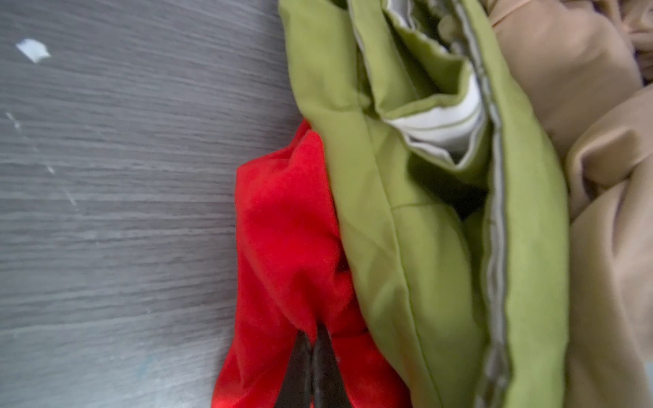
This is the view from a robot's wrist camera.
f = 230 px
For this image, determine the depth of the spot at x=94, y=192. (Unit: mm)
87

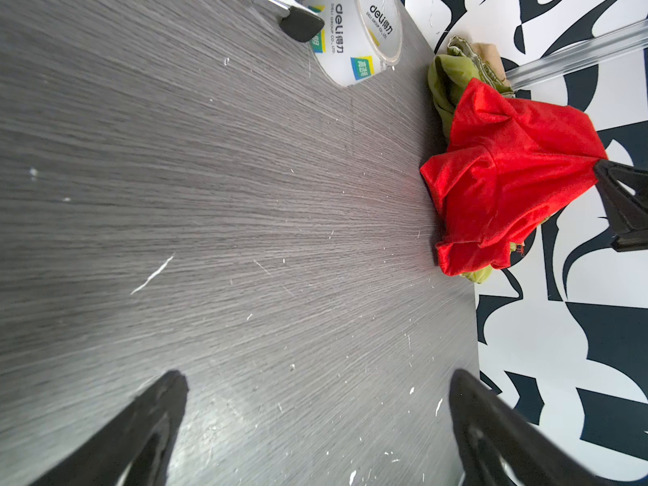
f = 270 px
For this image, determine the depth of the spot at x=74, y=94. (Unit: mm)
104

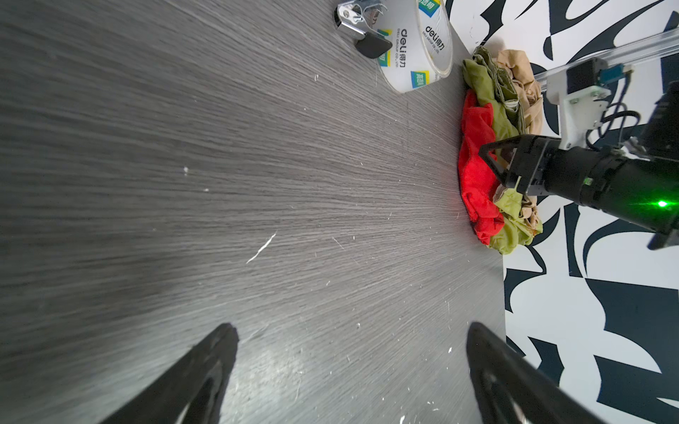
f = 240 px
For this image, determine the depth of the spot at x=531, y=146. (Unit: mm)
292

